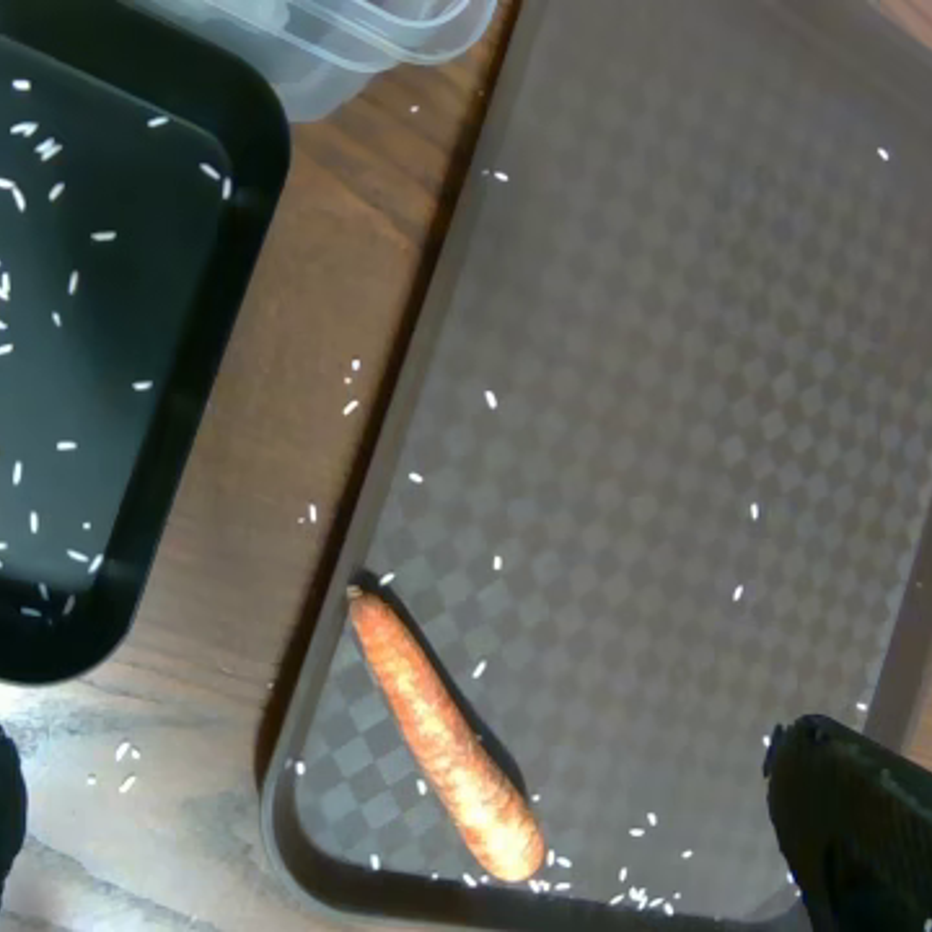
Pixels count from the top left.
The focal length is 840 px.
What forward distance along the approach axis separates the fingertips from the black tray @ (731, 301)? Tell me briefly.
Around 10.9 inches to go.

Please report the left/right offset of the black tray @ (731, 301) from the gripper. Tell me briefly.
For the black tray @ (731, 301): 5.7 inches to the right.

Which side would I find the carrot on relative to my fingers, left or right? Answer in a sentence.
That's right.

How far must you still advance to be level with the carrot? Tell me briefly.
Looks like 5.8 inches.

